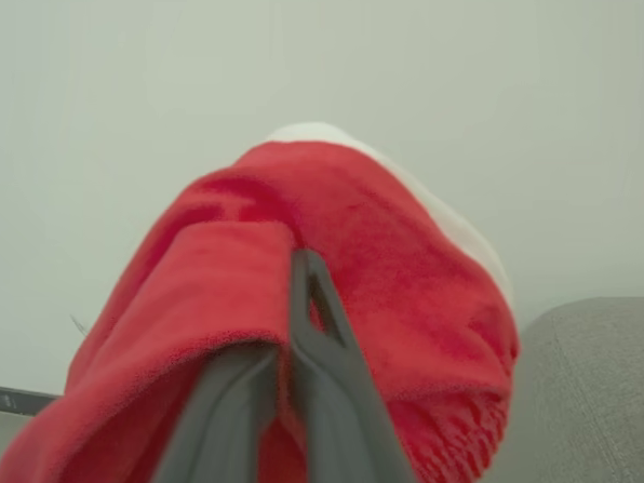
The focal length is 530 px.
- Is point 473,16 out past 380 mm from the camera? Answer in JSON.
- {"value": true}
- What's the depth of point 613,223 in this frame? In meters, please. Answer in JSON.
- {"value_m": 0.55}
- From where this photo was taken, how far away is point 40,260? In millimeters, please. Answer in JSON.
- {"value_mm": 644}
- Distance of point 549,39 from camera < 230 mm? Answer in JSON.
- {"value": false}
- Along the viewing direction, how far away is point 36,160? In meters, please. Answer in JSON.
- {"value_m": 0.58}
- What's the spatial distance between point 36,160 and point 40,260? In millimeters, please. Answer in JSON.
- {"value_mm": 138}
